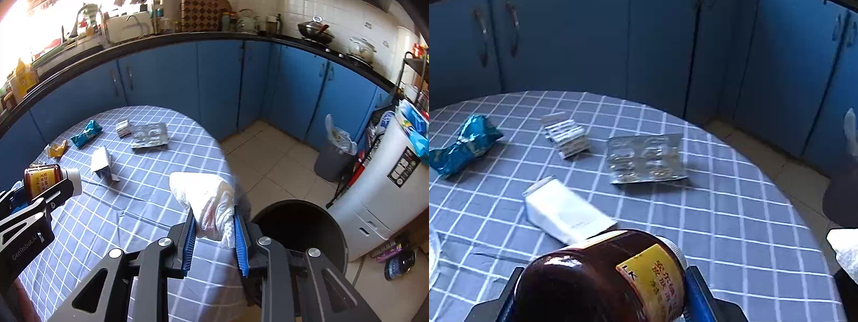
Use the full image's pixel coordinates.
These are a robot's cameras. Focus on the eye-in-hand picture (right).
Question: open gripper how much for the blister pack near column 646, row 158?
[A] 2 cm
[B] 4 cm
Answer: B

